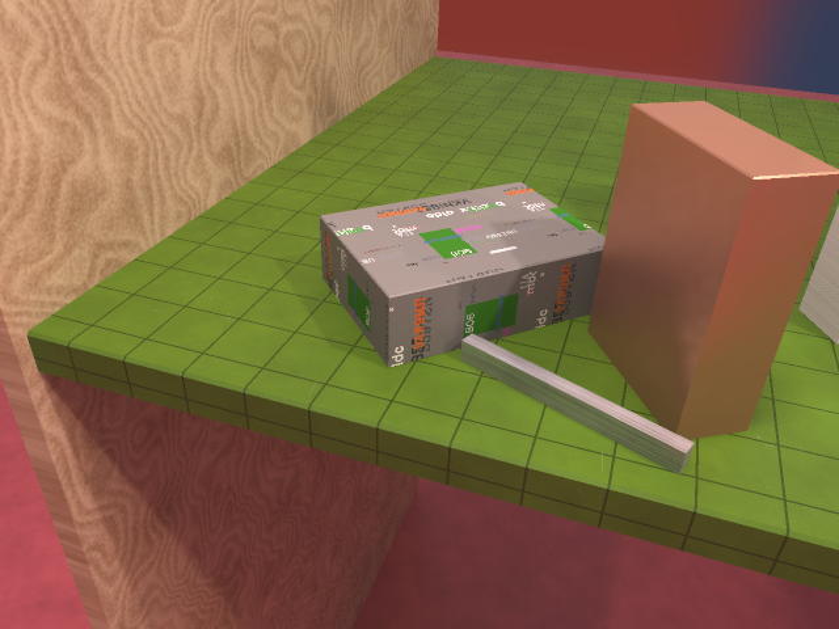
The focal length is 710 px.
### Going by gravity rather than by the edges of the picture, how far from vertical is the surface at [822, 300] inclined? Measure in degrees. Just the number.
0

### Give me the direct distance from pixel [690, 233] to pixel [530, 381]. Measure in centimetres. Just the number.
11

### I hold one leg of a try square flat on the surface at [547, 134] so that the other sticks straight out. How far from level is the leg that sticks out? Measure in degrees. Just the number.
90

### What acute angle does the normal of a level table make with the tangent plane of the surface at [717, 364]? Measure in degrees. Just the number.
0

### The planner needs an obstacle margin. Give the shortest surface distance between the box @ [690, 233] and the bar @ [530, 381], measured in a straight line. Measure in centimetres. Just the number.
1

